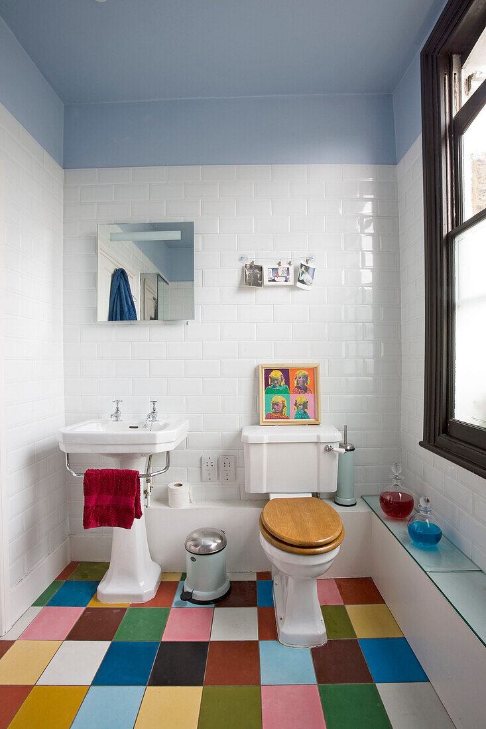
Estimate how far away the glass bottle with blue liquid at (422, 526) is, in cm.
168.8
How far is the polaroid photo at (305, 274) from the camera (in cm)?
226.2
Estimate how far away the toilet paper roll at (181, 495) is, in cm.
220.3
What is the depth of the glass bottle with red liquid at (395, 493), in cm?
194.9
